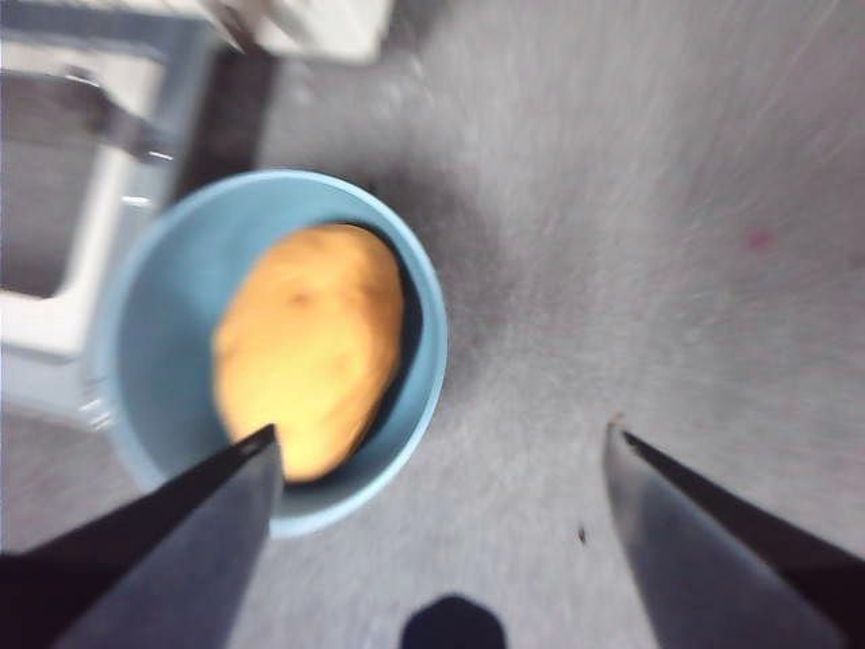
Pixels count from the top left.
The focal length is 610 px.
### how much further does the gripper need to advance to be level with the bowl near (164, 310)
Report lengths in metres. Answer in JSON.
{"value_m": 0.104}

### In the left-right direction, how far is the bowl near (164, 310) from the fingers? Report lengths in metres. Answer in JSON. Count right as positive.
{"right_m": -0.106}

